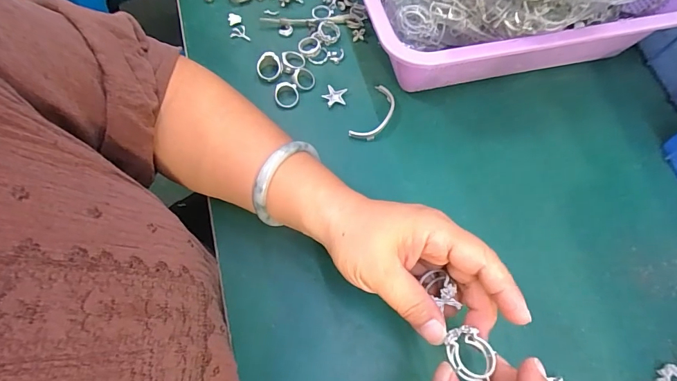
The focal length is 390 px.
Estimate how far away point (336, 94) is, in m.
0.384
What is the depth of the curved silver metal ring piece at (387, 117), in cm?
37.8
